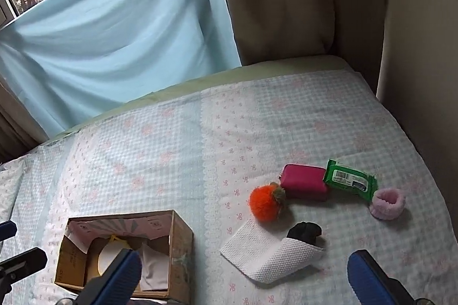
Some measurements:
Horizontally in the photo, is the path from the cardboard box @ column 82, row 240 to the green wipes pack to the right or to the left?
Right
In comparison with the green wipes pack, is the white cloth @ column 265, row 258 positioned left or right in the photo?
Left
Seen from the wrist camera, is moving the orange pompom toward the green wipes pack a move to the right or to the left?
Right
